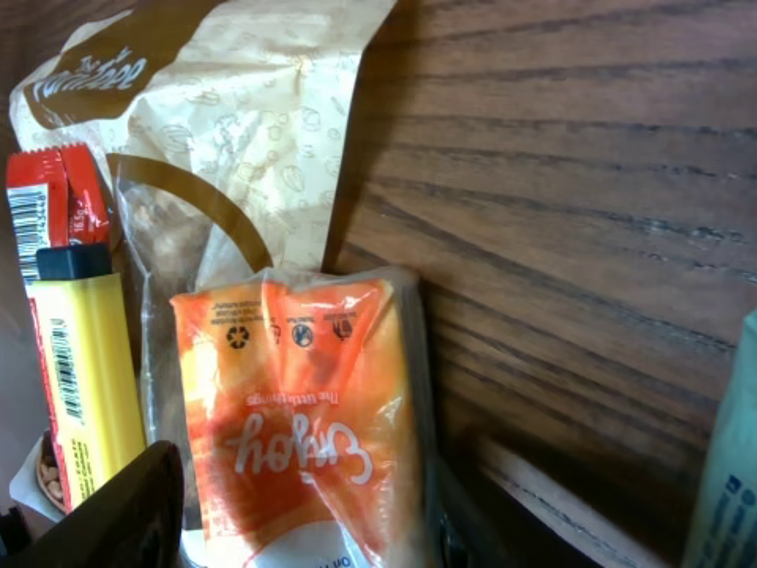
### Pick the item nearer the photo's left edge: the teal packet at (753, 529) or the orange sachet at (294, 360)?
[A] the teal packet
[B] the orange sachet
[B]

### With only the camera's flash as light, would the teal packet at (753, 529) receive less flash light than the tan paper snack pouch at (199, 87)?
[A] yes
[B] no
[B]

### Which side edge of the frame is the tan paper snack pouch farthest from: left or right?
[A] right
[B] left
[A]

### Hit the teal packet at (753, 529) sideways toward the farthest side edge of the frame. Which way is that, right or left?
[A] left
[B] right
[A]

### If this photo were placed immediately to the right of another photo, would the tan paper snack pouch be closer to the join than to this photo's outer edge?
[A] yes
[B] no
[A]

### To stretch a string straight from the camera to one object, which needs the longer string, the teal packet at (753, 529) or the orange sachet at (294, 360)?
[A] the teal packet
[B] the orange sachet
[B]

